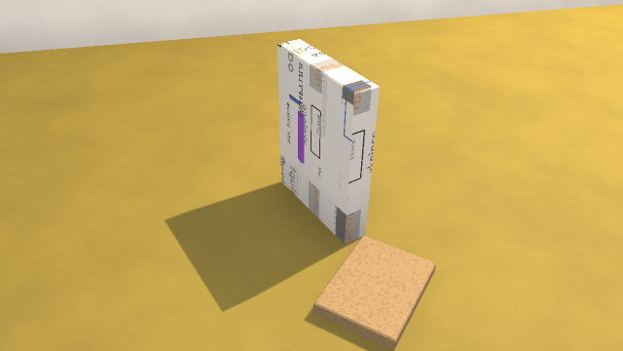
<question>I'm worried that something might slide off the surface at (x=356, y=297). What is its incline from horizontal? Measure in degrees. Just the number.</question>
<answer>0</answer>
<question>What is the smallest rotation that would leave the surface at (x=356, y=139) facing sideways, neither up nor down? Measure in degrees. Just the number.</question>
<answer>0</answer>
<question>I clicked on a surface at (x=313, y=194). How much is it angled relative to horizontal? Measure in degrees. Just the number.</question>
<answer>90</answer>
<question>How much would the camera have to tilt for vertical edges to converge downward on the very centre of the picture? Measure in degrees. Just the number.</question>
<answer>54</answer>
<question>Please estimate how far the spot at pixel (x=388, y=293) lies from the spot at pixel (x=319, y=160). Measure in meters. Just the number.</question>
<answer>0.09</answer>
